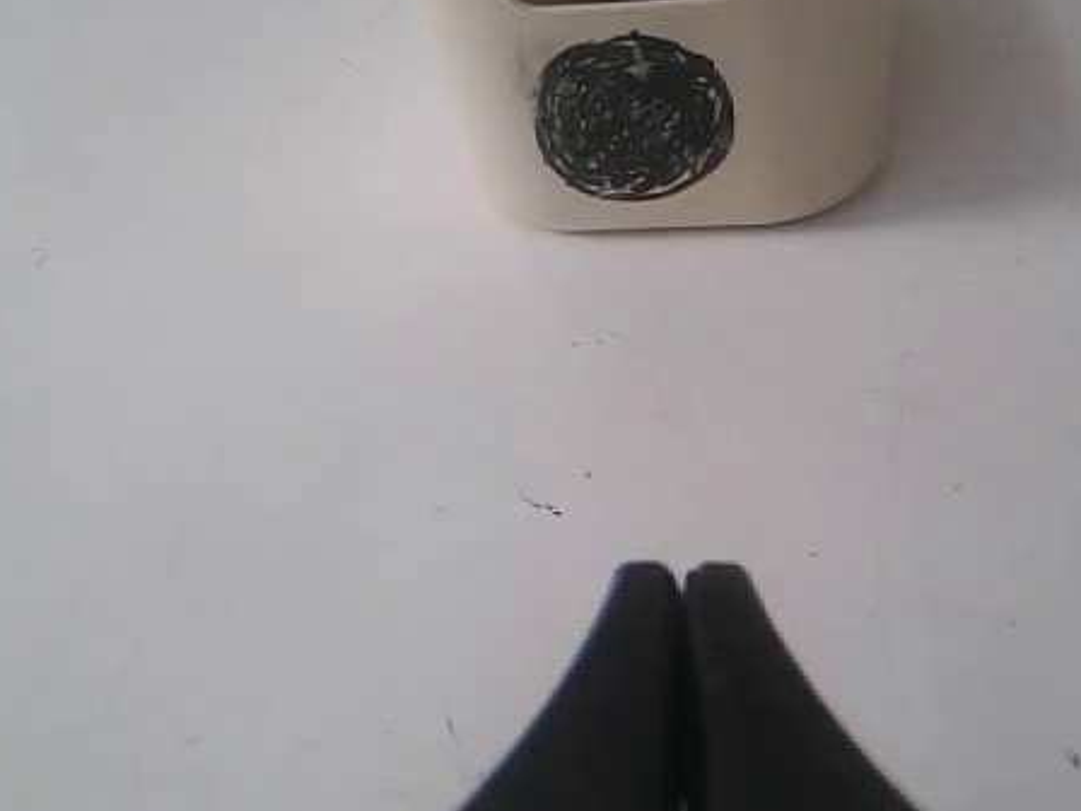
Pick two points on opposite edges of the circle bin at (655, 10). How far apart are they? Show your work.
Actual span ≈ 15.3 cm
Opposite edges: (423, 18), (891, 18)
Apparent span = 891 − 423 = 468 px
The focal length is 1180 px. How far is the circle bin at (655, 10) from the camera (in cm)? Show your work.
Distance from the camera = focal length × actual span / apparent span = 1180 × 15.3 / 468 = 38.6 cm
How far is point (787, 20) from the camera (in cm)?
36.5
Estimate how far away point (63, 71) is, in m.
0.60
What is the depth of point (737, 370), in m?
0.37
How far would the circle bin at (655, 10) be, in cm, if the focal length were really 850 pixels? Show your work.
Distance from the camera = focal length × actual span / apparent span = 850 × 15.3 / 468 = 27.8 cm
